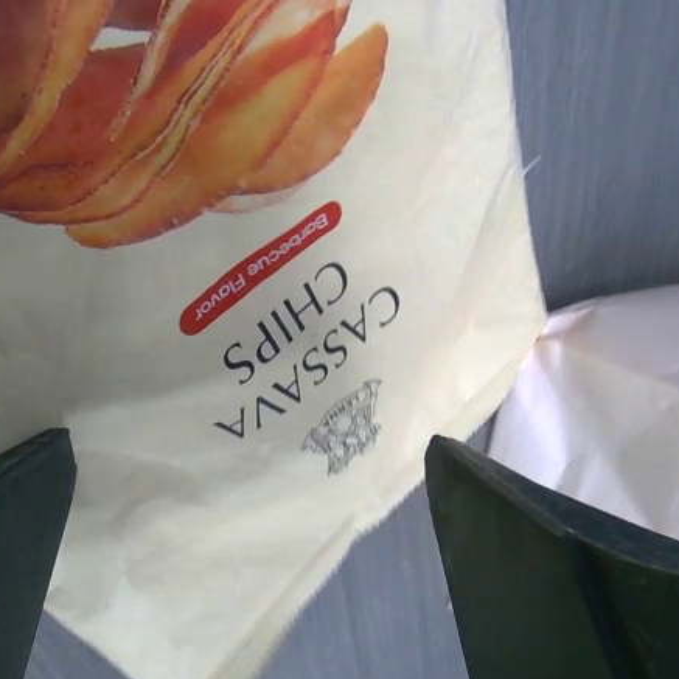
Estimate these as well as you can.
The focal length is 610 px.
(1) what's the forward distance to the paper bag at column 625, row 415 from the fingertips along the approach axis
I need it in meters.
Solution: 0.051 m ahead.
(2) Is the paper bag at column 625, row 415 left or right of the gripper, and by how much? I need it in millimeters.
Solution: About 141 mm right, I think.
